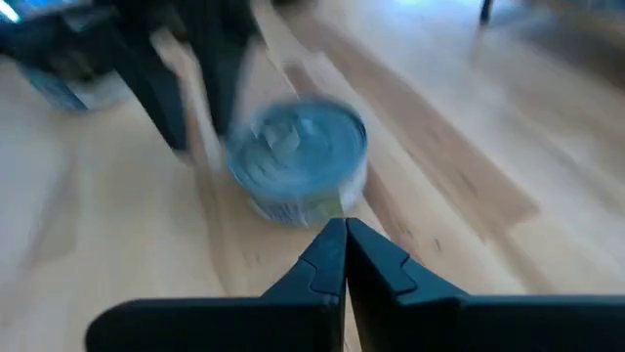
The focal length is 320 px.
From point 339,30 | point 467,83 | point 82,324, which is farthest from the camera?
point 339,30

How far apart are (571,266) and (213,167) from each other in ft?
0.733

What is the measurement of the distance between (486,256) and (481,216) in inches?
0.99

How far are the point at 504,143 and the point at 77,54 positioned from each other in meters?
0.271

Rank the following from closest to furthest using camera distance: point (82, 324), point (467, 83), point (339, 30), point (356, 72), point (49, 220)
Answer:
point (82, 324), point (49, 220), point (467, 83), point (356, 72), point (339, 30)

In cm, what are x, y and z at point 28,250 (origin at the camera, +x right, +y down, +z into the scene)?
(-18.7, 4.8, 20.2)

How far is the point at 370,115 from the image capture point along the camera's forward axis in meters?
0.247

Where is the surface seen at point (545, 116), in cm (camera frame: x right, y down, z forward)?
(16.3, -4.3, 22.6)

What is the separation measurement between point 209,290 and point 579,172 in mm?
230

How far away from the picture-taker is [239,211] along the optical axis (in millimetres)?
204

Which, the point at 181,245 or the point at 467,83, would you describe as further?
the point at 467,83

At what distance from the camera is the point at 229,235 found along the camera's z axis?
7.61 inches

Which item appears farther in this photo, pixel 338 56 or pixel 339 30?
pixel 339 30

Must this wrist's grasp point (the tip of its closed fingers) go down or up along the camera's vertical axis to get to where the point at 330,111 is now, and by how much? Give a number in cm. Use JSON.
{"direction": "up", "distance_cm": 5.8}

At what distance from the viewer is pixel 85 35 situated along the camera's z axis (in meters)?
0.172

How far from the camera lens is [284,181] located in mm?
172

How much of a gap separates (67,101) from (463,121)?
1.113 feet

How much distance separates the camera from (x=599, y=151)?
0.662ft

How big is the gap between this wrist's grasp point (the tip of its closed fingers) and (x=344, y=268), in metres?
0.038

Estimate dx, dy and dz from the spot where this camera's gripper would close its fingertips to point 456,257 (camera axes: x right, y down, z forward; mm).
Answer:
(63, 25, 59)

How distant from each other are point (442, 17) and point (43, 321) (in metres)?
0.409

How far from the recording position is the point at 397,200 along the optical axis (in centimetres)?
19.5

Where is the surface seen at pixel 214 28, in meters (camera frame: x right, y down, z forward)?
(-0.056, -0.079, 0.168)

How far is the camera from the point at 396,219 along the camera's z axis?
0.614 ft

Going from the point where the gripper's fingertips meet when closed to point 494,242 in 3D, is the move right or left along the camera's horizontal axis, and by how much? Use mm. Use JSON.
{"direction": "right", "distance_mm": 85}

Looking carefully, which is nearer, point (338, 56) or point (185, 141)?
point (185, 141)

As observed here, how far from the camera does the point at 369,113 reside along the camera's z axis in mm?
249
